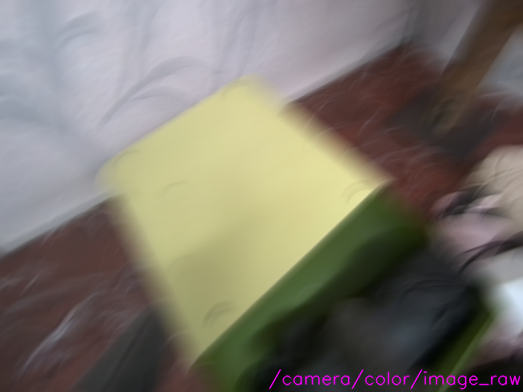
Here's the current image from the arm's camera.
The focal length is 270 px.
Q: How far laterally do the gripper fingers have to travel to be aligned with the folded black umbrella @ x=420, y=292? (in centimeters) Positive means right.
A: +12.2
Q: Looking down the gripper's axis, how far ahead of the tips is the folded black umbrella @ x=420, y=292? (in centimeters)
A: 7.1
